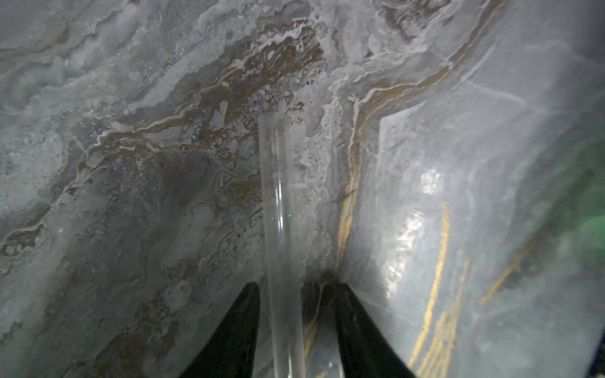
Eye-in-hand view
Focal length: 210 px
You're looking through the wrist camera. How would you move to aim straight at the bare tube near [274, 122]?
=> Left 1.2cm; up 6.4cm.
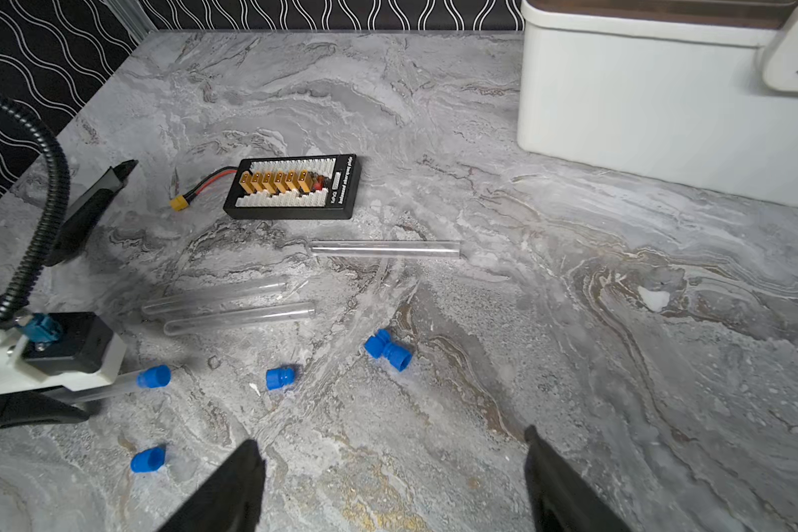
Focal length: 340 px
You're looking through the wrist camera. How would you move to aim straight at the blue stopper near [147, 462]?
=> Left 19.9cm; down 15.8cm.
